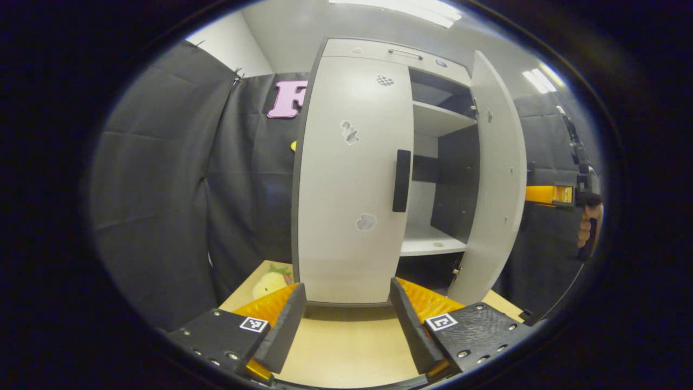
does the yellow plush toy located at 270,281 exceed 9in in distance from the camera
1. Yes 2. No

1

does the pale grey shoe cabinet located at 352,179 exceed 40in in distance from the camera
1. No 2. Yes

1

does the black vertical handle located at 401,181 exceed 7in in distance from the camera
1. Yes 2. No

1

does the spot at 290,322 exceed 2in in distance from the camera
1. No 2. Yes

2

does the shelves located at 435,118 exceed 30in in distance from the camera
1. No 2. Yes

1

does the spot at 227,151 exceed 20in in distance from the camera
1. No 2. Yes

2

